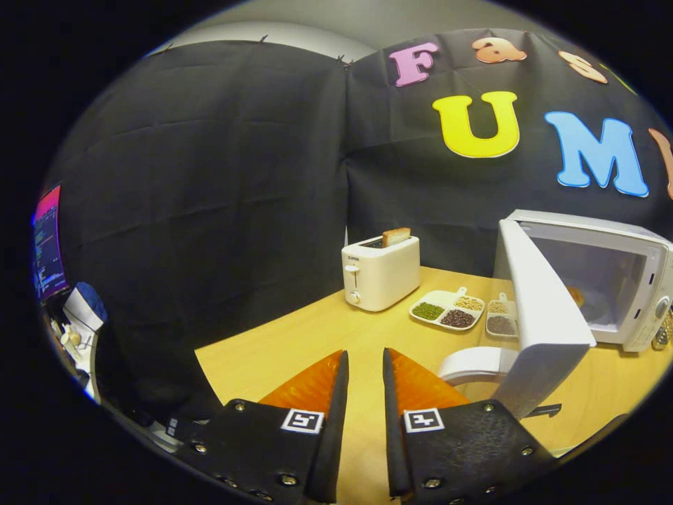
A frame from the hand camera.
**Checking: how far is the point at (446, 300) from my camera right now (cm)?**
49.9 cm

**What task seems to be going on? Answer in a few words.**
Opening or closing a microwave door

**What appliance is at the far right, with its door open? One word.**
Microwave

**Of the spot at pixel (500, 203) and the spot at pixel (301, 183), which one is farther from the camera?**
The spot at pixel (301, 183)

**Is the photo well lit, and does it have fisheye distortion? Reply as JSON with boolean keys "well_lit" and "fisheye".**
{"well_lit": true, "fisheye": true}

